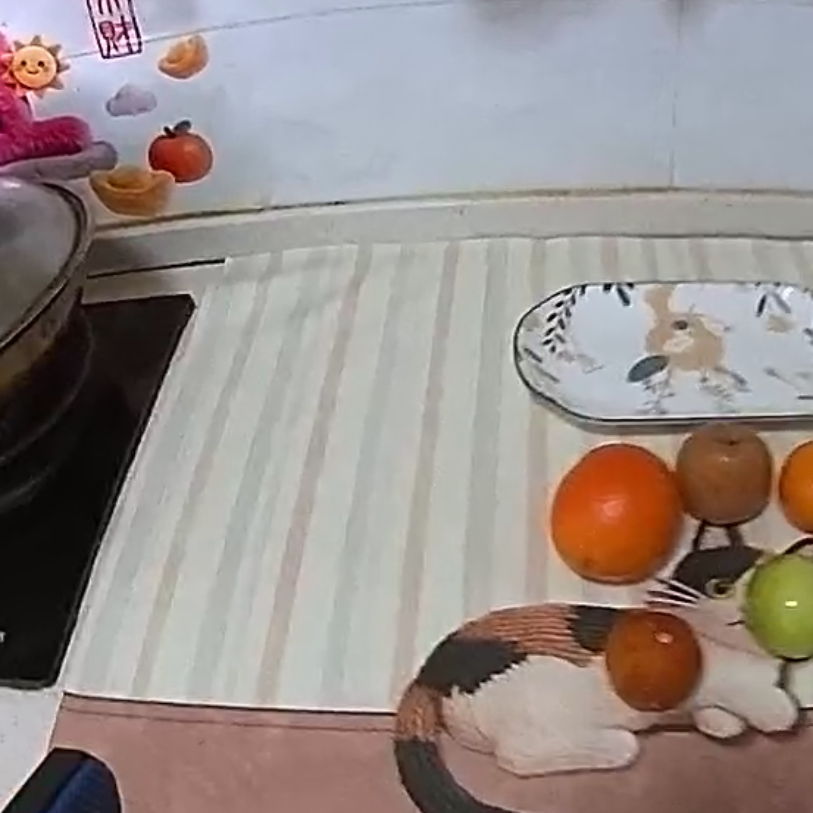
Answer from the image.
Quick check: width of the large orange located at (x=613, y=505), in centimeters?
7.9 centimeters
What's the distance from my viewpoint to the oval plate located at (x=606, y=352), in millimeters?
686 millimeters
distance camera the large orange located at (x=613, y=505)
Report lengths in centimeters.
51.9 centimeters
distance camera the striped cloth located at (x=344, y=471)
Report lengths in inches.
25.0 inches
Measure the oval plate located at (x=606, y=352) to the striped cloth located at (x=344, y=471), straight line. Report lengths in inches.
8.7 inches
